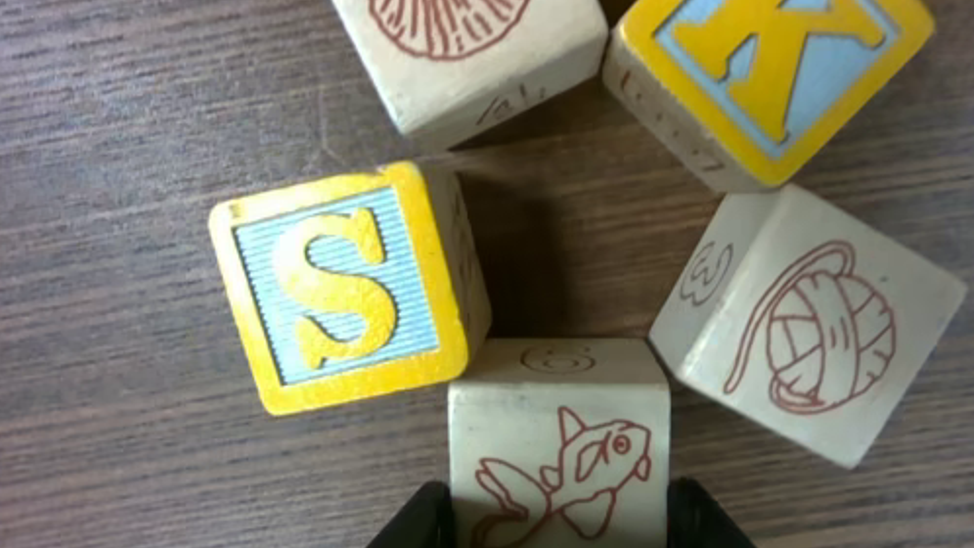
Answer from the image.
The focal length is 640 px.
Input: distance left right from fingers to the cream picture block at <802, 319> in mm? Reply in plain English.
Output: Maybe 33 mm to the right.
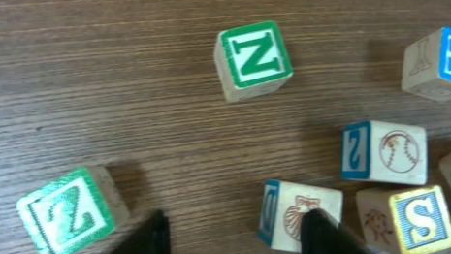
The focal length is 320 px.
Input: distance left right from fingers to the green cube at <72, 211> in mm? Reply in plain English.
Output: Maybe 71 mm to the left.
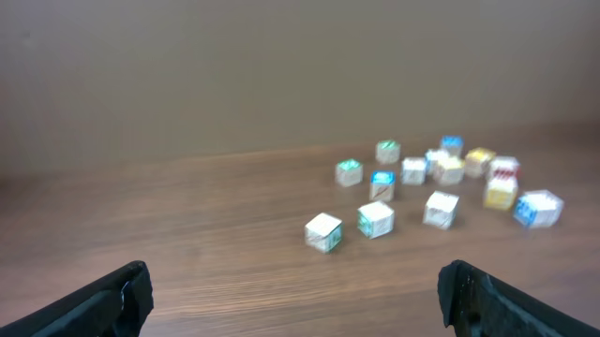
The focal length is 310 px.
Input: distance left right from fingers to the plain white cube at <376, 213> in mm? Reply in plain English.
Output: Maybe 92 mm to the right.
